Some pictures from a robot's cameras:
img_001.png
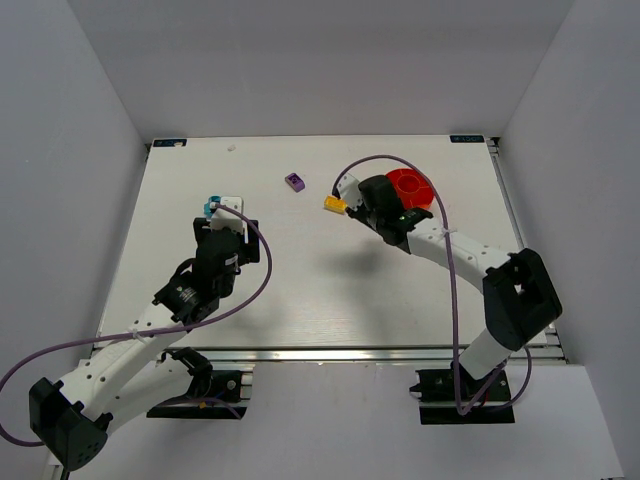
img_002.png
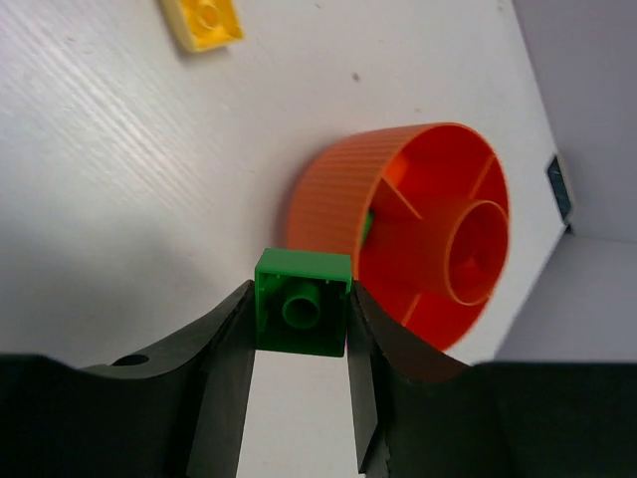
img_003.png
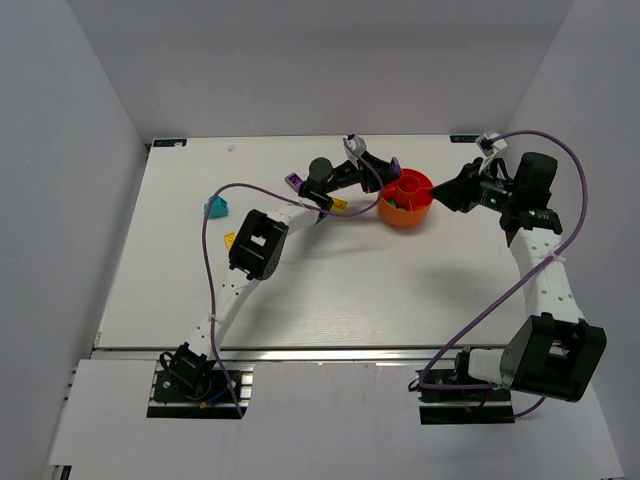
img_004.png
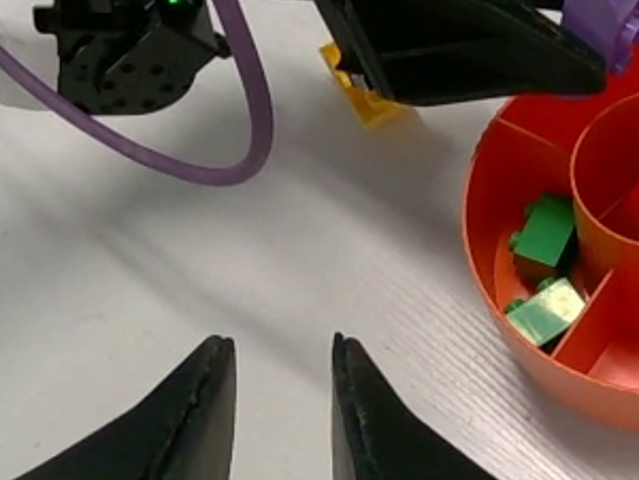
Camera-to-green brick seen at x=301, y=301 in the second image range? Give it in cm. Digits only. 14.1
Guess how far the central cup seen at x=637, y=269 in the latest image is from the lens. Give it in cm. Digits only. 29.2
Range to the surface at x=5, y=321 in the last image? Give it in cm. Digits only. 50.3
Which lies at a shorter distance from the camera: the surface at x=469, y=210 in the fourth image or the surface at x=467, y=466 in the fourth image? surface at x=467, y=466 in the fourth image
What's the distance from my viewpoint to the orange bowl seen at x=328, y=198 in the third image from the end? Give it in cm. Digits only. 22.6
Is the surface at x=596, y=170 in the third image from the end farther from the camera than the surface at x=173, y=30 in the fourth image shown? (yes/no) yes
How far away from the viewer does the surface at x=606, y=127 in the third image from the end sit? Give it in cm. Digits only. 44.1
